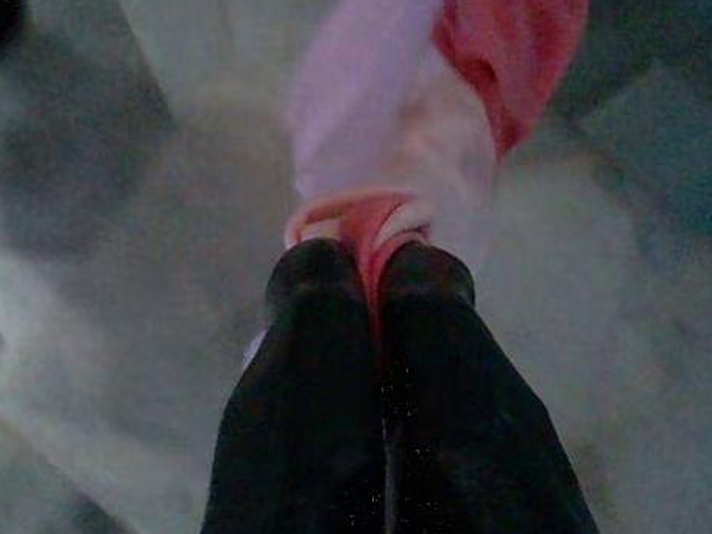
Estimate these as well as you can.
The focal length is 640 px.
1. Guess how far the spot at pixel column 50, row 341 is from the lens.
approximately 619mm
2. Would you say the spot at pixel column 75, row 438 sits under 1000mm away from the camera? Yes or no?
yes
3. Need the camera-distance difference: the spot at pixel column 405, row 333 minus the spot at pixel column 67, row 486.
approximately -523mm
